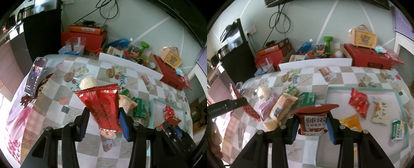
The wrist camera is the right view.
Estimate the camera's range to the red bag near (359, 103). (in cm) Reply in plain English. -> The distance from the camera to the red bag near (359, 103) is 17.4 centimetres.
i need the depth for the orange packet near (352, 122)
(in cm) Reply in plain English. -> From the look of it, the orange packet near (352, 122) is 14.8 centimetres from the camera.
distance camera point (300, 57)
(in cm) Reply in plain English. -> The estimated depth of point (300, 57) from the camera is 49.7 centimetres.
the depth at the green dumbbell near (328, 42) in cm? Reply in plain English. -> In this image, the depth of the green dumbbell near (328, 42) is roughly 52.1 centimetres.
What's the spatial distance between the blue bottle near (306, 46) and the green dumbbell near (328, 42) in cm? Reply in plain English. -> distance from the blue bottle near (306, 46) to the green dumbbell near (328, 42) is roughly 17.2 centimetres
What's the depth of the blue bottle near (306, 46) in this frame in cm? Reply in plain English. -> The z-distance from the camera to the blue bottle near (306, 46) is 53.9 centimetres.
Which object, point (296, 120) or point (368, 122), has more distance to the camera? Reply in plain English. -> Of point (296, 120) and point (368, 122), the one sitting further away is point (368, 122).
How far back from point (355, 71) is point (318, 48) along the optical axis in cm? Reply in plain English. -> The distance from the camera to point (318, 48) exceeds that to point (355, 71) by 21.3 centimetres.
